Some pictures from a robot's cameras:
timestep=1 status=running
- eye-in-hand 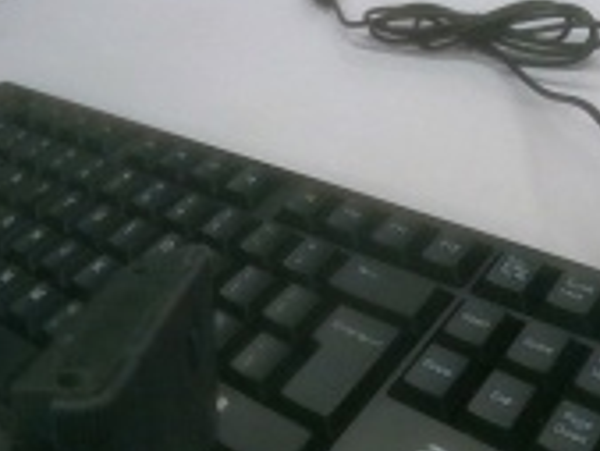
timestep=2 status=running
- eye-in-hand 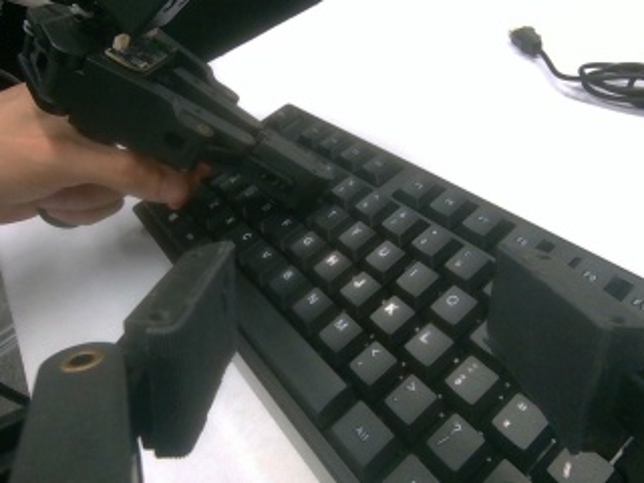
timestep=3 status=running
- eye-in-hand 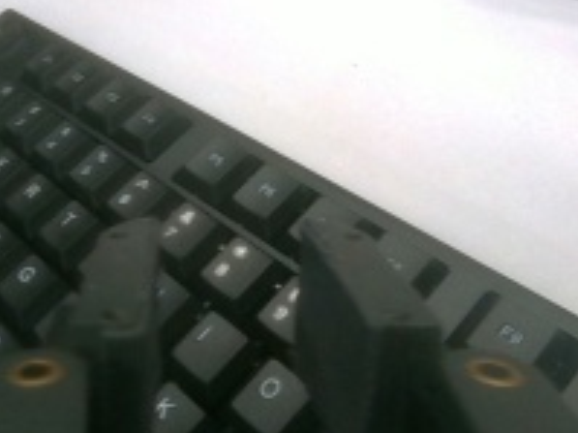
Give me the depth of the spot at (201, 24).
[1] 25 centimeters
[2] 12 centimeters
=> [1]
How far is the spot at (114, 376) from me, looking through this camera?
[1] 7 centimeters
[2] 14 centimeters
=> [1]
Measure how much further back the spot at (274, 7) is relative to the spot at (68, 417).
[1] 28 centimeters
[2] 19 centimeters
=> [2]
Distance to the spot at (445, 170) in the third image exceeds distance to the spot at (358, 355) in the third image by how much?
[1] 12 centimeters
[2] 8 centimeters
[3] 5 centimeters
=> [1]
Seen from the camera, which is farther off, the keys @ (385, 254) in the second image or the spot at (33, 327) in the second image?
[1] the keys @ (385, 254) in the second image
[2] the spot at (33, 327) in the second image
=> [2]
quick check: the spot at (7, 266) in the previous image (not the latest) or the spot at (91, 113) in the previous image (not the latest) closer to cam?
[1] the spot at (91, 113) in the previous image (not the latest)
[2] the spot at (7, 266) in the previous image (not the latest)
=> [1]
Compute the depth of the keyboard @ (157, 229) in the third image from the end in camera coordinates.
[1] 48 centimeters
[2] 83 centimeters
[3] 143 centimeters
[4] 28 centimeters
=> [4]
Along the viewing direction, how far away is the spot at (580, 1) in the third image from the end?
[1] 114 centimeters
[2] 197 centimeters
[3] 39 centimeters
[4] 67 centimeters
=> [3]
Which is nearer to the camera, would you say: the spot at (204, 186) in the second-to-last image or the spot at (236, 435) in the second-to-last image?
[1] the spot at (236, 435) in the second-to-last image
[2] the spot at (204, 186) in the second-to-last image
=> [1]
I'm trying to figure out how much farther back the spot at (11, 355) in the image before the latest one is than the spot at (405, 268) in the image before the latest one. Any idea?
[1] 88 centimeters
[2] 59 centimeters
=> [1]
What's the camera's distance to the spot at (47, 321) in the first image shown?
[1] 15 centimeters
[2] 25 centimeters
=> [2]
